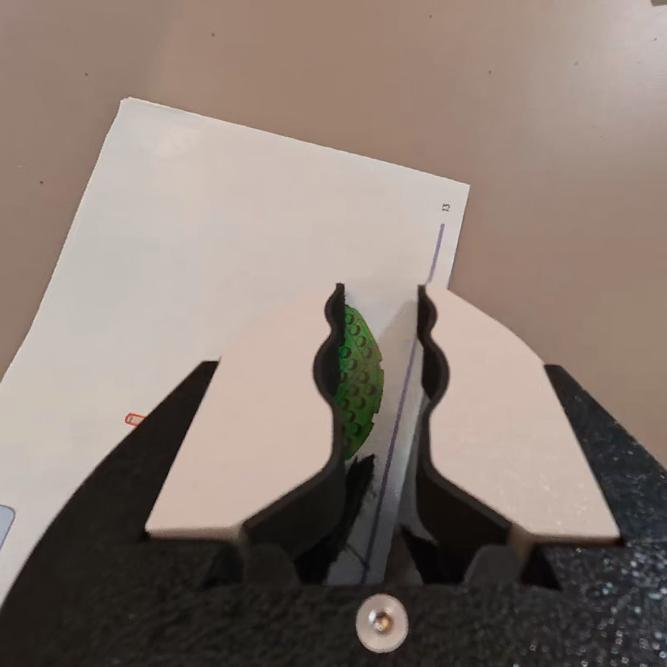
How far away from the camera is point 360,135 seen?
157 mm

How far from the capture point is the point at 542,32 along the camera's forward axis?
160 mm

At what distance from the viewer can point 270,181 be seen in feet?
0.509

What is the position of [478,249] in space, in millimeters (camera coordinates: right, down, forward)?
(52, -30, 148)

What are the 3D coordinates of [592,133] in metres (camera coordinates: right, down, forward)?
(0.098, -0.076, 0.152)

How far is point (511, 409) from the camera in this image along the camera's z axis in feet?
0.264

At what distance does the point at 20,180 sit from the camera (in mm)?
160

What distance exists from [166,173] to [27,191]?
46 millimetres

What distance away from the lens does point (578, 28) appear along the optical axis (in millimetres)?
159

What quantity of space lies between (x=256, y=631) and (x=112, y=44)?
0.195 meters

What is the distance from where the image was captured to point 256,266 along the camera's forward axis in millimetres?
151

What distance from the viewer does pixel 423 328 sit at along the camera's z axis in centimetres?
11.8

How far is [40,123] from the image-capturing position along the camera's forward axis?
0.163 metres

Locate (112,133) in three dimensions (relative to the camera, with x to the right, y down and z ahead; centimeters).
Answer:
(-7.6, -7.1, 16.0)
